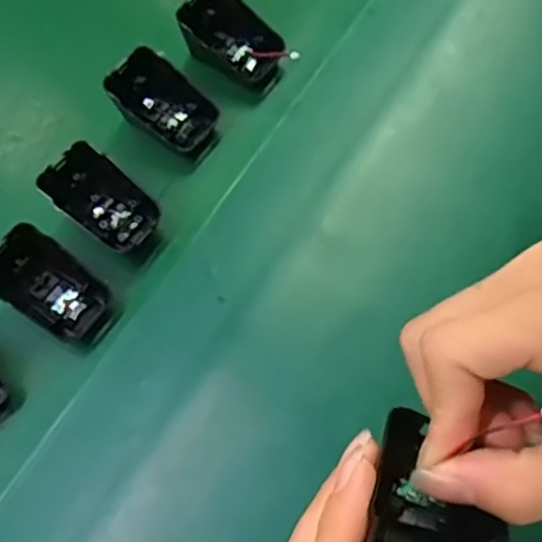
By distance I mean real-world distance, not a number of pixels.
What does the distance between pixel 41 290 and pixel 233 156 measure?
0.153 metres

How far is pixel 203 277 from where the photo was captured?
409 millimetres

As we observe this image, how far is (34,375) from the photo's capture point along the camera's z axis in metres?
0.406

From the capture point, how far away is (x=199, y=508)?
0.349m

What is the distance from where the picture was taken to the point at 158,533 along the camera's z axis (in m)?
0.345

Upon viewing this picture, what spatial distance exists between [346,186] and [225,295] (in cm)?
10.3

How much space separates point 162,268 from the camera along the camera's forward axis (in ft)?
1.387

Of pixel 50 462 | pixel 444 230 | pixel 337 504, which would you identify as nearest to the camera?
pixel 337 504

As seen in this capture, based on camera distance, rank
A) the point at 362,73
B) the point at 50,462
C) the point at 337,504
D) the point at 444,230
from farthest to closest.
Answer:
the point at 362,73, the point at 444,230, the point at 50,462, the point at 337,504

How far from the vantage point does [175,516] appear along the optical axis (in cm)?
34.8

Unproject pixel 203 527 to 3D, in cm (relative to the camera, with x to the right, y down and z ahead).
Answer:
(-3.6, 13.8, 34.5)

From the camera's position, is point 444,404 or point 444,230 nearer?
point 444,404

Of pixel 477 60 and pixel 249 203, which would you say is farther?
pixel 477 60

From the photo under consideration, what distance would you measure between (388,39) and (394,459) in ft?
1.127

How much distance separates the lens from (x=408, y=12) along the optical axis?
48.7cm

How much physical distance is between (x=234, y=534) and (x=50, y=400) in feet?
0.452

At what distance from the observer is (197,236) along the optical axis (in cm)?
42.5

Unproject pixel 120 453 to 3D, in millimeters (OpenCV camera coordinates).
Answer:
(-84, 102, 365)

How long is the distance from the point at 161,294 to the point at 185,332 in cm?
3.1

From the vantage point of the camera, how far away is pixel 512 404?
214 mm

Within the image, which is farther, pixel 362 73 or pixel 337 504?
pixel 362 73

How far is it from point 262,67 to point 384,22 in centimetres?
9.1

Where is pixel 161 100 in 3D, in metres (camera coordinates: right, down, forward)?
(-0.072, -0.112, 0.460)
